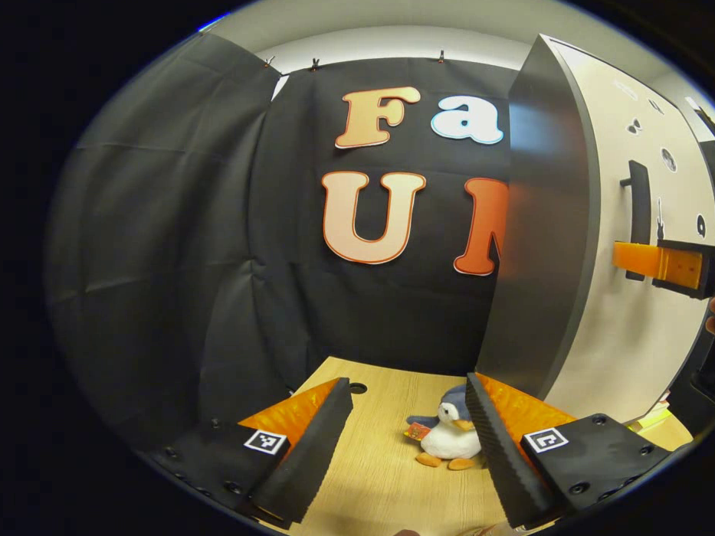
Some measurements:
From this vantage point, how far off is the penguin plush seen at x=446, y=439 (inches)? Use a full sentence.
The penguin plush seen at x=446, y=439 lies at roughly 12.9 in from the camera.
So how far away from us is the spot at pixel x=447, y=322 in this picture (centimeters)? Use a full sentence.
Along the camera's viewing axis, the spot at pixel x=447, y=322 is 71.8 cm out.
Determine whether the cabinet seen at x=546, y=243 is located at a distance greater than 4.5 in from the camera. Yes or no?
yes
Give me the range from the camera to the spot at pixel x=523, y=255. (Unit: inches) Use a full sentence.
Looking through the camera, the spot at pixel x=523, y=255 is about 14.6 in away.
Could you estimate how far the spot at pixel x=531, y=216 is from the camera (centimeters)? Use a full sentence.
From the lens, the spot at pixel x=531, y=216 is about 34.1 cm away.
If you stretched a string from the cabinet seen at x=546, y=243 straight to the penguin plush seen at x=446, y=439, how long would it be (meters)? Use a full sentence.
In the real scene, the cabinet seen at x=546, y=243 and the penguin plush seen at x=446, y=439 are separated by 0.424 m, point to point.
